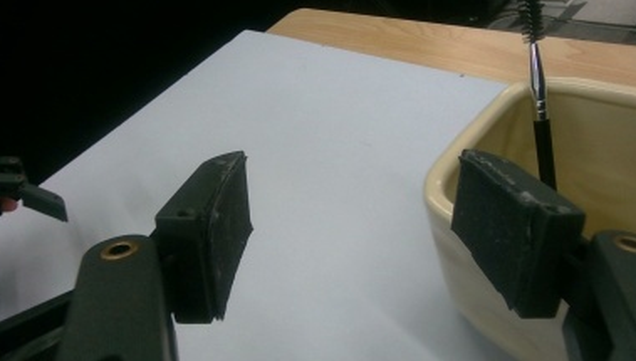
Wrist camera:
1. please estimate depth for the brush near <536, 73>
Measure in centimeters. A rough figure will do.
15
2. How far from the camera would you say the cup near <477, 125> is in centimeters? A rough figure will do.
15
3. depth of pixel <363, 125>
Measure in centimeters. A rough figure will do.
34
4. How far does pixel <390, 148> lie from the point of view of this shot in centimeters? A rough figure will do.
31
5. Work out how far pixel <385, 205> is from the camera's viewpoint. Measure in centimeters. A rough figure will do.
27
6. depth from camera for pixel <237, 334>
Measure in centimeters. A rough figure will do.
25
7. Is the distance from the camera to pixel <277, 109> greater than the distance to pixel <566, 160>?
yes
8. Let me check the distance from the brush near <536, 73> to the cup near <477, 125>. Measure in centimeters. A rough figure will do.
3
